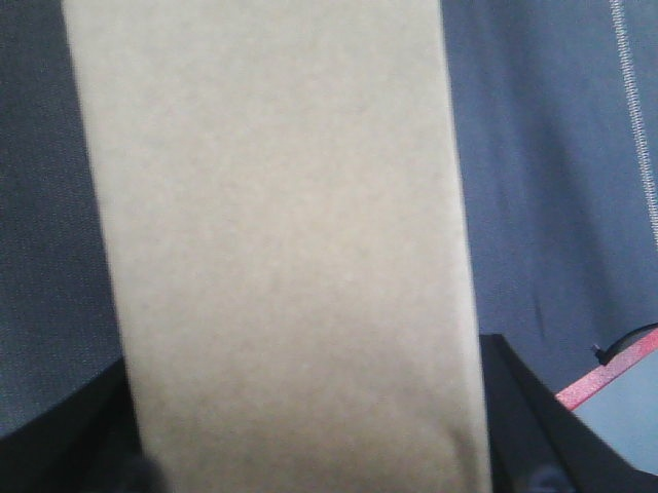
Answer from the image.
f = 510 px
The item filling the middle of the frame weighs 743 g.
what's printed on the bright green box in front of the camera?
The box is beige rather than green, and its visible face is blank.

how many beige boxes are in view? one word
One

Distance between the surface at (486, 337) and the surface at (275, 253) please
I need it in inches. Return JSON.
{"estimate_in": 1.9}

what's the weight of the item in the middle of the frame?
It weighs 743 g.

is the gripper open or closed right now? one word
Open

